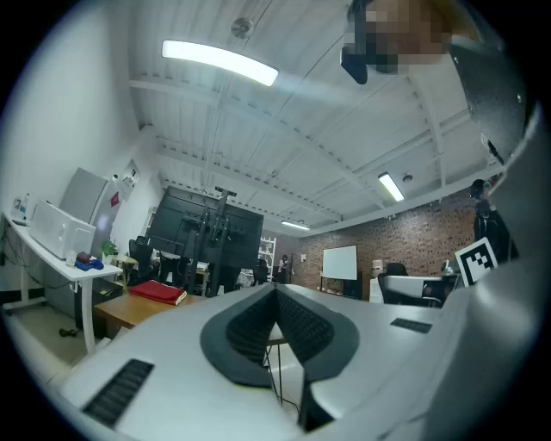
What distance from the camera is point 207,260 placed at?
1283 mm

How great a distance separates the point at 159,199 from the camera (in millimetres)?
3695

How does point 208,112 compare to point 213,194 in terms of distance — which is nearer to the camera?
point 208,112

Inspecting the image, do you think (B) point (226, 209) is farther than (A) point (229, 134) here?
No

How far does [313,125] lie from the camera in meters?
1.780

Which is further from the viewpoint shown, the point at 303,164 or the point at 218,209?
the point at 303,164

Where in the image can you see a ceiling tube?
[219,62]

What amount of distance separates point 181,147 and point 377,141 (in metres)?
3.928

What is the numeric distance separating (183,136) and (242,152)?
1.261m

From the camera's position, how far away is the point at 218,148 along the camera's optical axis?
7.857 feet

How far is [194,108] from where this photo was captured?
152.7cm

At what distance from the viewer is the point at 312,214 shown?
16.209ft

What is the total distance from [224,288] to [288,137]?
2688 millimetres

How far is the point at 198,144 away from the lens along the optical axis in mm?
2263

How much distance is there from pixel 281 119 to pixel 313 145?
0.695 metres

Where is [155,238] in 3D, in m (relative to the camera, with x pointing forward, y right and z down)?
(1.092, -1.267, 0.199)

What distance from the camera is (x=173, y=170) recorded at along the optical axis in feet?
10.027

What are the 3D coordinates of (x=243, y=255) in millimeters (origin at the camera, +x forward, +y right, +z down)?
(1520, -389, 435)
